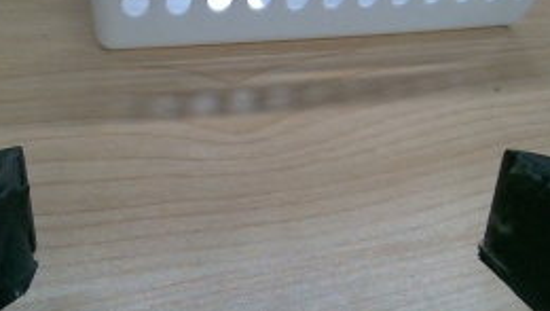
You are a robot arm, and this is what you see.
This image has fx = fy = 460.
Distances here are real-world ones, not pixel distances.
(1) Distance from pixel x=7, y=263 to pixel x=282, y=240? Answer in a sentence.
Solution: They're about 7.6 centimeters apart.
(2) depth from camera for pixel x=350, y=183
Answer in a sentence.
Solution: The camera is 15.0 centimeters from pixel x=350, y=183.
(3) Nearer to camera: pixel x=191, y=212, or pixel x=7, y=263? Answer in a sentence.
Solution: Pixel x=7, y=263 is closer.
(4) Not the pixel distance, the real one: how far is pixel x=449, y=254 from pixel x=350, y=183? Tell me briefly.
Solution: ~3.5 centimeters
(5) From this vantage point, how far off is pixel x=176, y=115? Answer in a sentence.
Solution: I'd estimate 15.3 centimeters.
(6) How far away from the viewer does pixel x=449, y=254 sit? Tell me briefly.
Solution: 14.2 centimeters from the camera.
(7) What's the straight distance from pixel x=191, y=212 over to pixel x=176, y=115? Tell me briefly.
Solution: Around 3.8 centimeters.
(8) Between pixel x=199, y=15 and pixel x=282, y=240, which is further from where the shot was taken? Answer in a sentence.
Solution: Pixel x=199, y=15 is farther.
